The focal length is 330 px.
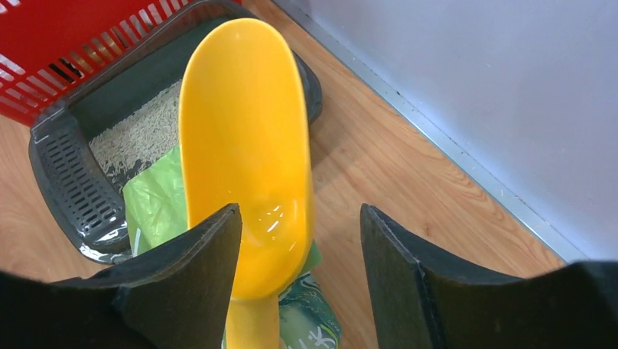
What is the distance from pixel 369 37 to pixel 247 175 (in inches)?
15.79

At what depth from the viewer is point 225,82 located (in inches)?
5.62

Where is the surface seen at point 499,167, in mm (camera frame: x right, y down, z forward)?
(244, -9, 424)

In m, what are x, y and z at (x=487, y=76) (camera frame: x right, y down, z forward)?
(0.191, -0.105, 0.352)

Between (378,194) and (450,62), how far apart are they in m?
0.179

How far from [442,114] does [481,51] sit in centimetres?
12.3

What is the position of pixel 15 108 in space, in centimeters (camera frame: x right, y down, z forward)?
(-39.7, -8.9, 43.0)

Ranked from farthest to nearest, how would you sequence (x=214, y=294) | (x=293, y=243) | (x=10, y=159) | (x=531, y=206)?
(x=10, y=159), (x=531, y=206), (x=293, y=243), (x=214, y=294)

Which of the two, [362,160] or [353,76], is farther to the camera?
[353,76]

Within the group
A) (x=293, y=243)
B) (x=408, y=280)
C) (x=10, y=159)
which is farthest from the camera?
(x=10, y=159)

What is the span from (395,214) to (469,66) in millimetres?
189

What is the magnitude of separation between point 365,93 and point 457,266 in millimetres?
438

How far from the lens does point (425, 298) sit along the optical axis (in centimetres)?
7.2

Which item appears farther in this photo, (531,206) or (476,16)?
(531,206)

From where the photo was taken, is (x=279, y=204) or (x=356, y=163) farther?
(x=356, y=163)

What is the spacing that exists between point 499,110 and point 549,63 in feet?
0.265

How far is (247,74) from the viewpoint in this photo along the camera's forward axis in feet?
0.459

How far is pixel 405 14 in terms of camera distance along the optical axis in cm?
39.4

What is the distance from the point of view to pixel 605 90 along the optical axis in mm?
268

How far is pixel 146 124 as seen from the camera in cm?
49.5

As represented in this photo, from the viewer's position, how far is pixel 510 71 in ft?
1.070

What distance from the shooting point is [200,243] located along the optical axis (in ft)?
0.315

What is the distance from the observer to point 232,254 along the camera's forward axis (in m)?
0.131
